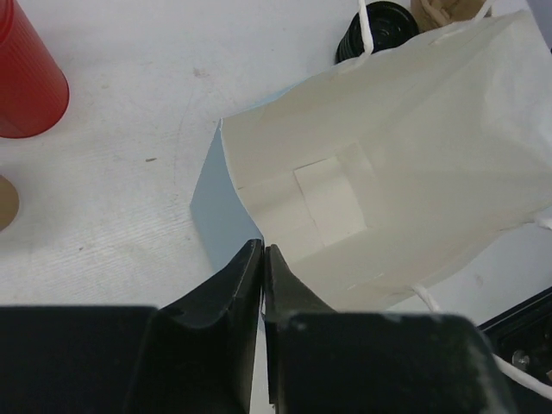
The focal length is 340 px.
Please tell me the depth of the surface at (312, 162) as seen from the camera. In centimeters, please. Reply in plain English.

Roughly 44 centimetres from the viewpoint.

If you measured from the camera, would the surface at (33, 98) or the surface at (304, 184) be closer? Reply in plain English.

The surface at (33, 98), it seems.

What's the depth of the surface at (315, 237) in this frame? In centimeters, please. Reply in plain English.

43 centimetres or so.

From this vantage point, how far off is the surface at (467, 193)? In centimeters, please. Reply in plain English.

Estimated at 28 centimetres.

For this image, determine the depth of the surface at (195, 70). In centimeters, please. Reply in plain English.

About 43 centimetres.

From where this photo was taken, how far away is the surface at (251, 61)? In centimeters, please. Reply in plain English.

Estimated at 45 centimetres.

